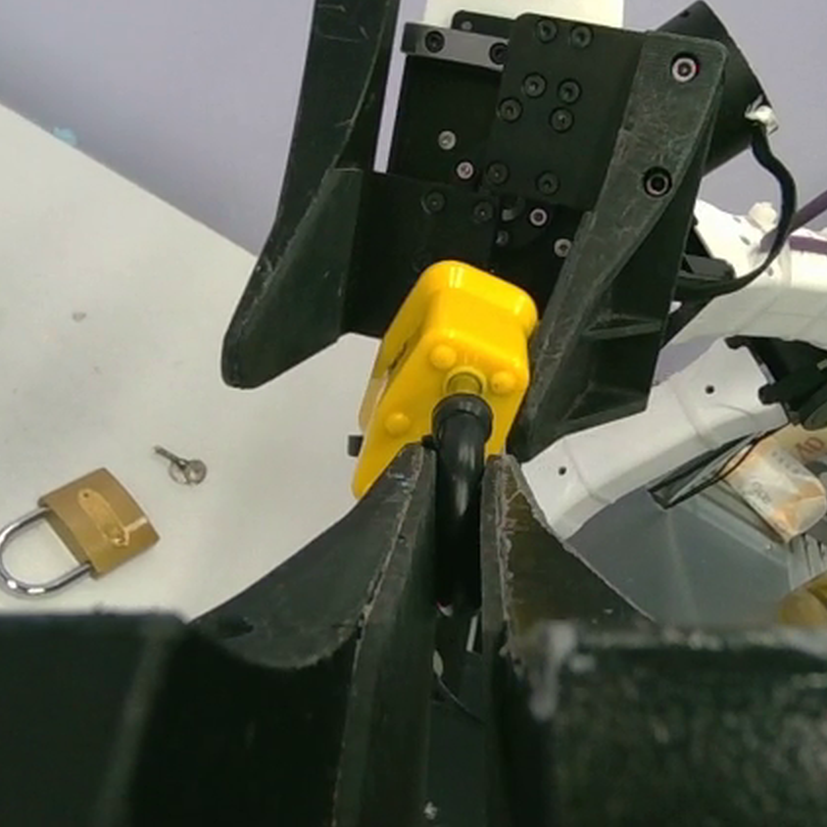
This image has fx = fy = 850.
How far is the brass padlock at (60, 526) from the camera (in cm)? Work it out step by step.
True size ~ 6.1 cm
Edges: (42, 496), (88, 574)
Size in pixels = sqrt((88 - 42)**2 + (574 - 496)**2) = 91 px
Distance from the camera = focal length * true size / size in pixels = 850 * 6.1 / 91 = 57.0 cm
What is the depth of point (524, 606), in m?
0.080
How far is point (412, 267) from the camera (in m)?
0.253
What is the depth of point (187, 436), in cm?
67.7
